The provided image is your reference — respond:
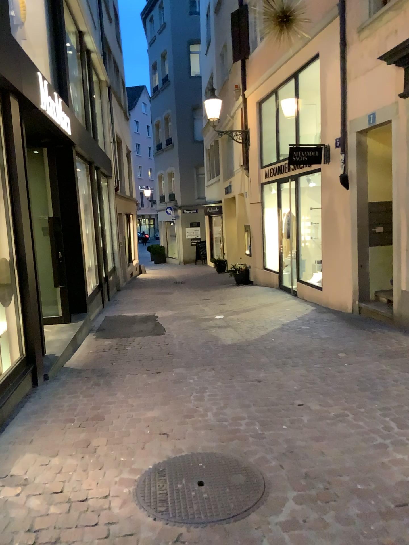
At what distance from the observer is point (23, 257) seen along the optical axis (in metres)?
4.03

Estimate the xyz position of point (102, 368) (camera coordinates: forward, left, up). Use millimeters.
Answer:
(4562, 1027, -1032)

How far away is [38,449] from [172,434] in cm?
86

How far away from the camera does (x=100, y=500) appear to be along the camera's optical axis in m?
2.28

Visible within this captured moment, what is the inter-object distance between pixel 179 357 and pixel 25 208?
2219mm

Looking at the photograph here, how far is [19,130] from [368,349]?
13.6 feet

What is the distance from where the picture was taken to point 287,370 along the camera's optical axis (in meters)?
4.35

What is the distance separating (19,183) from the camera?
13.1ft

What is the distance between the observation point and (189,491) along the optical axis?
7.65 feet

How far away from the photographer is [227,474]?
247 centimetres

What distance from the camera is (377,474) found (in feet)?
7.99

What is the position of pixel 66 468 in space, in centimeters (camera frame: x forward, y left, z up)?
(261, 80, -117)

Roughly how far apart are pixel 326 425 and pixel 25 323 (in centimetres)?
271

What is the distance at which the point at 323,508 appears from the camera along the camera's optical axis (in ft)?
7.01

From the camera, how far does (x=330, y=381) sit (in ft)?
13.0

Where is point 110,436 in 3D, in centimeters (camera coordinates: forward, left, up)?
(301, 62, -114)

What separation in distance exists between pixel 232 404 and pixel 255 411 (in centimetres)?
23

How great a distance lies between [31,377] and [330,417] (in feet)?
8.46
